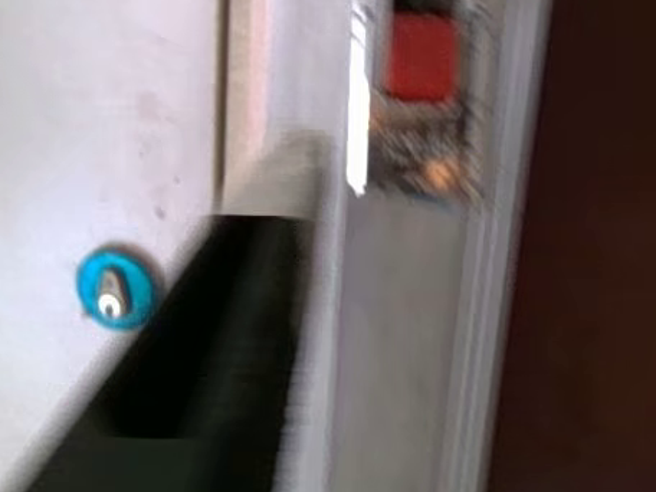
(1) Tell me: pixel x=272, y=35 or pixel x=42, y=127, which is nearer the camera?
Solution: Pixel x=272, y=35
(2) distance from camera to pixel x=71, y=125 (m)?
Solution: 0.521 m
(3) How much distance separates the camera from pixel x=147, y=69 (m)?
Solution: 0.493 m
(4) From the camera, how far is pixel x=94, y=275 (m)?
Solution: 0.545 m
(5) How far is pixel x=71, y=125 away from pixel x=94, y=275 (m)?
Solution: 0.083 m
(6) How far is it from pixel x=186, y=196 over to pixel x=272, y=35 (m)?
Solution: 0.113 m
